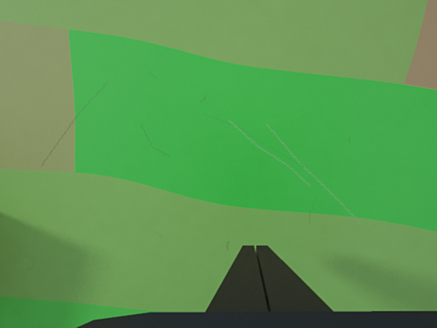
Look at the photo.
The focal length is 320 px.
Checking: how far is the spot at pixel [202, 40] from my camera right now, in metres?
0.112 m

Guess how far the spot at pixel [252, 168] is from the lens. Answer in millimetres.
121 mm

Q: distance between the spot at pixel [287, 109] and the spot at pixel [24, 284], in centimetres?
12.9 cm

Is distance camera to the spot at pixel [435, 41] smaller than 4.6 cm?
Nope

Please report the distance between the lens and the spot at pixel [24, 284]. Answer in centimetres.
13.7 cm

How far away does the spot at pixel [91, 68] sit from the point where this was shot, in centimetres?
11.6 cm

